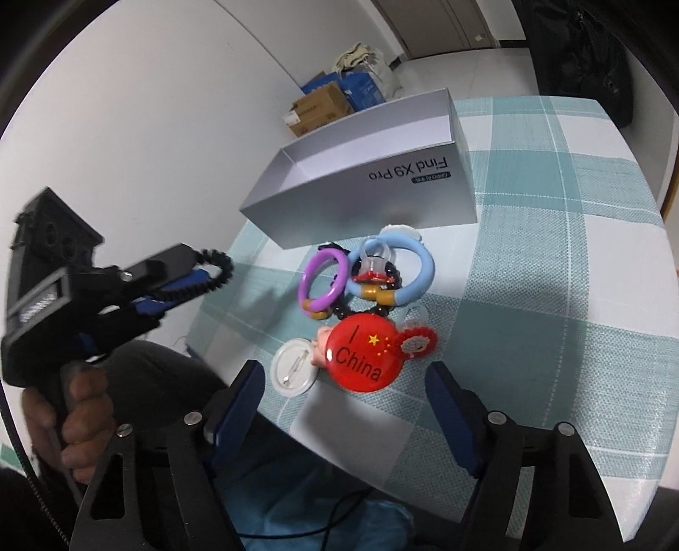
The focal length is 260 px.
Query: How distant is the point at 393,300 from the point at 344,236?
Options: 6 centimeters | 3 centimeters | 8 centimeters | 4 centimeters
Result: 8 centimeters
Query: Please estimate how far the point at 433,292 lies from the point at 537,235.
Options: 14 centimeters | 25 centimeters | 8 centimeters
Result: 8 centimeters
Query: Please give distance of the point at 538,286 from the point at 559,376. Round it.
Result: 5 centimeters
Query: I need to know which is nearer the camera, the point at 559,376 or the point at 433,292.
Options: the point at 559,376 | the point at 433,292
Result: the point at 559,376
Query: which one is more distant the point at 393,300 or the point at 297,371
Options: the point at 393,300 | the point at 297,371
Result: the point at 297,371
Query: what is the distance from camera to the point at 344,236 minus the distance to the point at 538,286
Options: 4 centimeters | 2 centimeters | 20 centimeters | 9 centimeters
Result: 9 centimeters
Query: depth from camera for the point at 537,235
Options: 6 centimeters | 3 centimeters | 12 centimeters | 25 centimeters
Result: 12 centimeters
